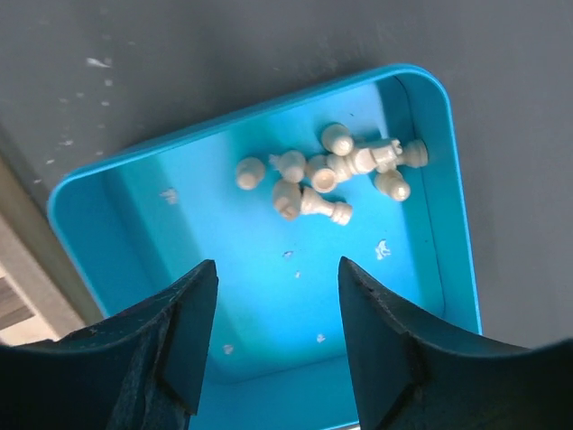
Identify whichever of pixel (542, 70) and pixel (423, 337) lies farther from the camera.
Pixel (542, 70).
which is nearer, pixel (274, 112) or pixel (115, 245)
Pixel (274, 112).
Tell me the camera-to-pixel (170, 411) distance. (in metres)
Approx. 0.086 m.
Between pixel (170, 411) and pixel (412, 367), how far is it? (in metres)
Approx. 0.059 m.
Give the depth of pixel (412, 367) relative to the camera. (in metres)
Approx. 0.066 m.
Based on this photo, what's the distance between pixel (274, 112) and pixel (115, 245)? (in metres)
Approx. 0.126 m.
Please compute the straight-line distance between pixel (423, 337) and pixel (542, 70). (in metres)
Approx. 0.198 m.
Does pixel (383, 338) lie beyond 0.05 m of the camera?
Yes.
